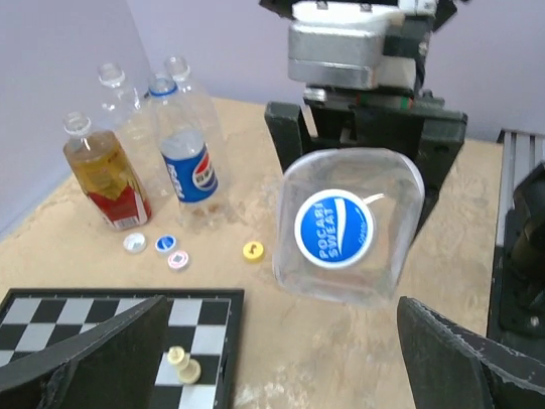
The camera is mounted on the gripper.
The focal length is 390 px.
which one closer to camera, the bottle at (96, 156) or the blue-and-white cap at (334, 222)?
the blue-and-white cap

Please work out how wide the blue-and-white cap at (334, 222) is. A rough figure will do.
3 cm

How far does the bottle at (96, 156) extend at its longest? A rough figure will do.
18 cm

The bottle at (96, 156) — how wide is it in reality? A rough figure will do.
7 cm

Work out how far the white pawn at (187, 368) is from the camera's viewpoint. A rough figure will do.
41 cm

